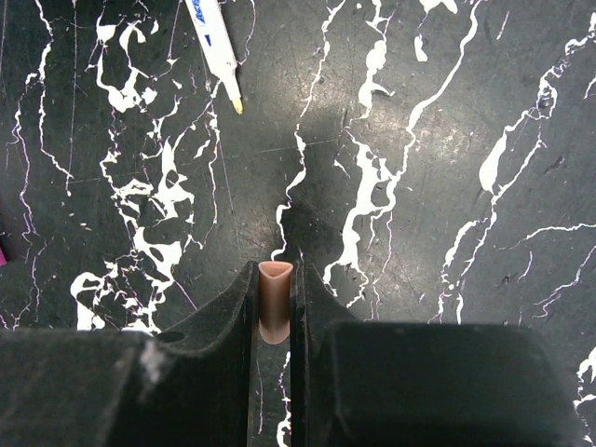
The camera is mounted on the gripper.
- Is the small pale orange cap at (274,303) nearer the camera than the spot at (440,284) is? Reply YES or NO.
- YES
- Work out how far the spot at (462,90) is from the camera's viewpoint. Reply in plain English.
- 16.7cm, roughly.
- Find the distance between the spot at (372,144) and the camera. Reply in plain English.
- About 17.6cm.
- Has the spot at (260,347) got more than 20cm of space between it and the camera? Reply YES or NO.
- NO
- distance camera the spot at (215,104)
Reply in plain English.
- Maybe 17.7cm.
